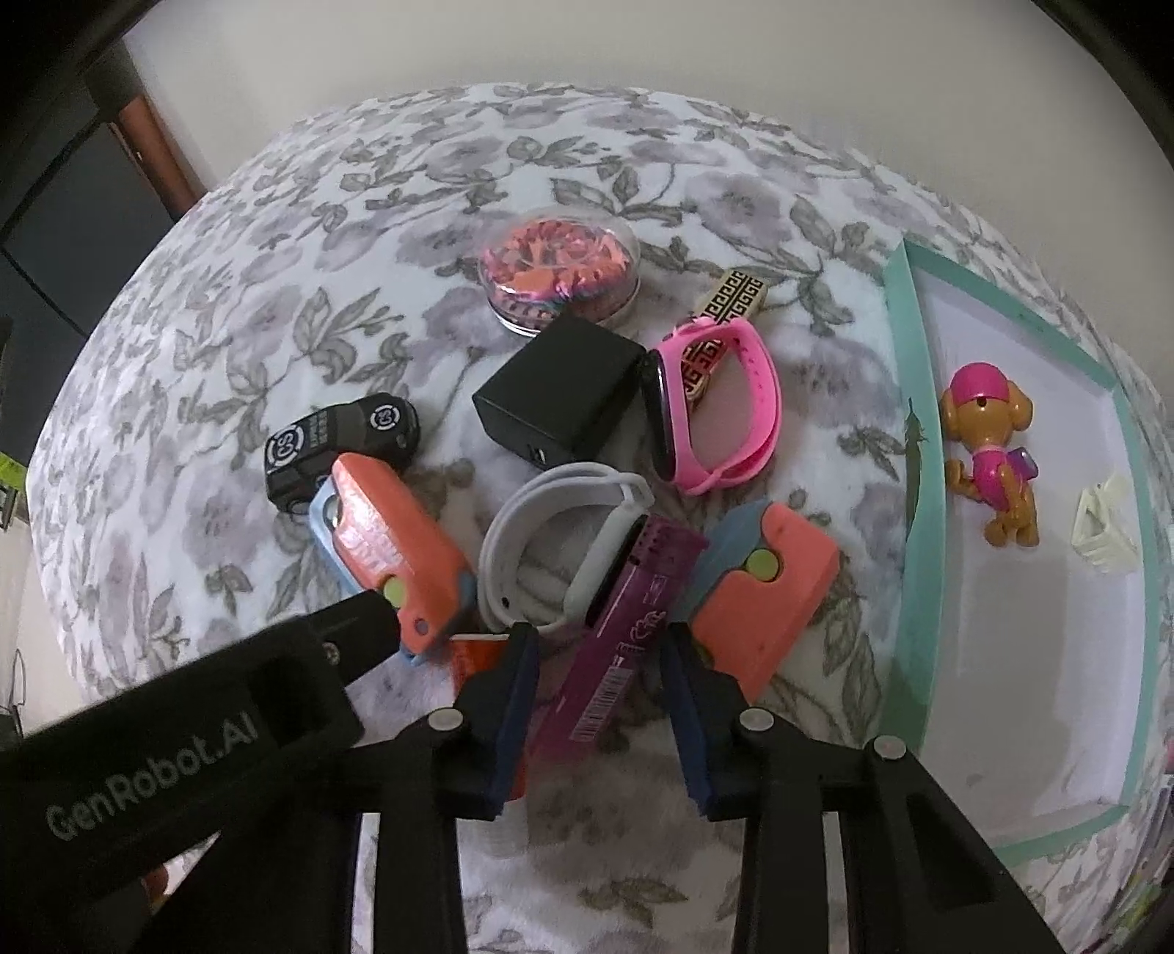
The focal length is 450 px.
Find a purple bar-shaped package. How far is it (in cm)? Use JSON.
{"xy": [621, 630], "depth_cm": 11.5}
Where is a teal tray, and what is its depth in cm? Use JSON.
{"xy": [914, 514], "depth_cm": 14.3}
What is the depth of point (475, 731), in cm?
7.5
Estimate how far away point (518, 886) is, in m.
0.117
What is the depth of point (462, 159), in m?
0.246
